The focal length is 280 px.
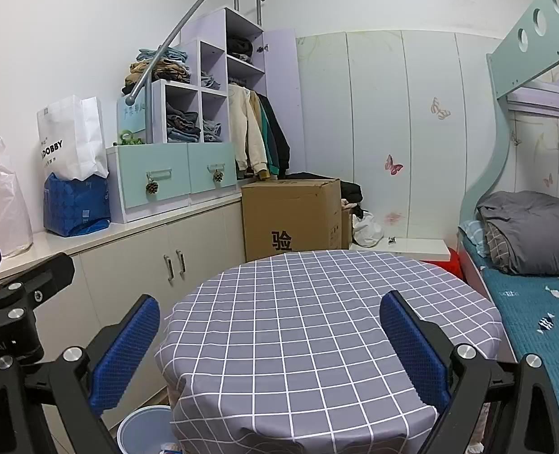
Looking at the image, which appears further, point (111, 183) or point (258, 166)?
point (258, 166)

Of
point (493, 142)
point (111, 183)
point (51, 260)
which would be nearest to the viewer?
point (51, 260)

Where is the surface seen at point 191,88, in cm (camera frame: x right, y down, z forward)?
(-42.8, -67.7, 118.9)

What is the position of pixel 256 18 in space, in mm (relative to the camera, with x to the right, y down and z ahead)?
(-169, -1673, 1769)

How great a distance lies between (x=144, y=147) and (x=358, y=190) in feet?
4.272

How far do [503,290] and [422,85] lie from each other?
135.0 cm

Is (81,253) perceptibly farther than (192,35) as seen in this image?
No

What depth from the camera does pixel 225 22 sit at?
1343 mm

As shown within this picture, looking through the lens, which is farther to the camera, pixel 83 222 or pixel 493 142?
pixel 493 142

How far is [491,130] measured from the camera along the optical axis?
1.348m

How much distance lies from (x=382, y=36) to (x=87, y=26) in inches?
71.94

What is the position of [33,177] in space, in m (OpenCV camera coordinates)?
(-1.019, -0.193, 0.799)

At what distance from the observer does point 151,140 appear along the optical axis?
1.065m

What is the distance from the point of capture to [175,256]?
105.2 centimetres

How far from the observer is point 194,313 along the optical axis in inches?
18.22

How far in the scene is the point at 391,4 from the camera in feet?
4.553

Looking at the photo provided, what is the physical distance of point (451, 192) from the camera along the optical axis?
1582mm

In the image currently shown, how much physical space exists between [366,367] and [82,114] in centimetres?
110.8

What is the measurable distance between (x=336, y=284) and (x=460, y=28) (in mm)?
1987

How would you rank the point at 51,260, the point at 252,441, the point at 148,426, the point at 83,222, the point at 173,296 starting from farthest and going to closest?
the point at 173,296
the point at 83,222
the point at 148,426
the point at 252,441
the point at 51,260

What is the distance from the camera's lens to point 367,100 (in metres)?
1.673

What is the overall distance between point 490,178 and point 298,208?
4.296 ft

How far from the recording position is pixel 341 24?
1582 millimetres
